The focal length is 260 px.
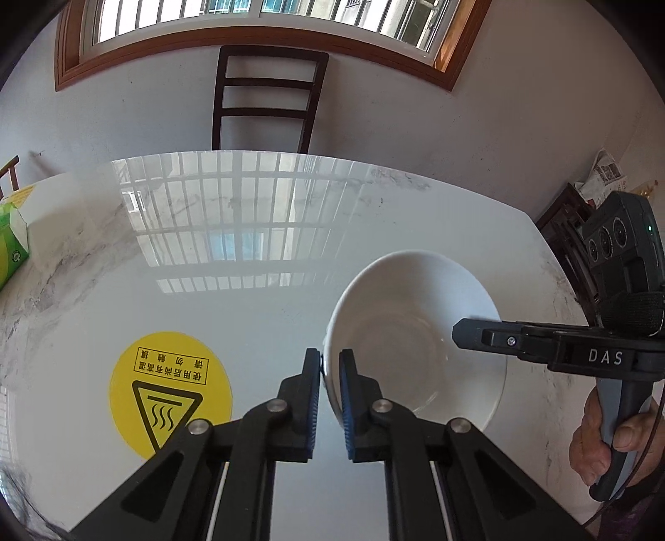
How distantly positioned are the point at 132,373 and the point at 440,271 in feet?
0.744

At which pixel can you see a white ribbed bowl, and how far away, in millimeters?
(416,333), 166 millimeters

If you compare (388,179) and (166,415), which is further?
(388,179)

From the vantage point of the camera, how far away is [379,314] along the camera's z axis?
0.510ft

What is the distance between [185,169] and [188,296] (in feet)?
0.659

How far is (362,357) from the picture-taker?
0.154 metres

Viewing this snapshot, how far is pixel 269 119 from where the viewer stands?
756 millimetres

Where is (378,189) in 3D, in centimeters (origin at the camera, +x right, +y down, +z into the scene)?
(7.1, -13.9, 33.7)

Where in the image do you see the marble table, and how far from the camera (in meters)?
[250, 269], 0.215 meters

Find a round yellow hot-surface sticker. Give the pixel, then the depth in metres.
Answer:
[171, 393], 0.142 metres

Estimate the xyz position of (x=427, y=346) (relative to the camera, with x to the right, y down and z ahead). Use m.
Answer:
(0.069, 0.041, 0.165)

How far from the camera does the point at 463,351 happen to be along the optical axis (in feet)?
0.512

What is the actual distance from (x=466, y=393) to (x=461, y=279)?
0.078m

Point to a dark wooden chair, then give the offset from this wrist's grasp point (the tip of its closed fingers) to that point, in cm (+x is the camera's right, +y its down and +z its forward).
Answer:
[267, 100], offset (-21.3, -68.6, 56.0)

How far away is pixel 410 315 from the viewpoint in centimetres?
16.4

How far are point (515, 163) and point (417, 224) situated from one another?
1.385m

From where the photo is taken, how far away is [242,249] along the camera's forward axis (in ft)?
0.735

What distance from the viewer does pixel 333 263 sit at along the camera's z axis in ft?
0.789

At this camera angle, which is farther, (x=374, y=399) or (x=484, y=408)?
(x=484, y=408)

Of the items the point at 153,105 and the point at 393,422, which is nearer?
the point at 393,422

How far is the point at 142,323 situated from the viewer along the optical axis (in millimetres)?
162
